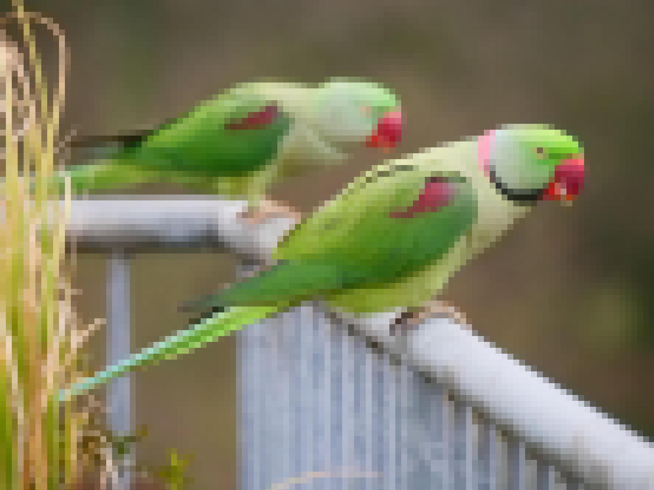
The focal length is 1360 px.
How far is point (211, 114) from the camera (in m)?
1.332
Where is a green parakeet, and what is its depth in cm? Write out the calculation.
Pixel: (392, 234)
Edges: (74, 391), (576, 144)
Apparent span = √((576 − 74)² + (391 − 144)²) = 559 px
Actual span ≈ 41.0 cm
Distance = focal length × actual span / apparent span = 1360 × 41.0 / 559 = 99.7 cm
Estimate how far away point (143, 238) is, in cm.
106.3
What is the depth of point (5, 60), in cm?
91.9
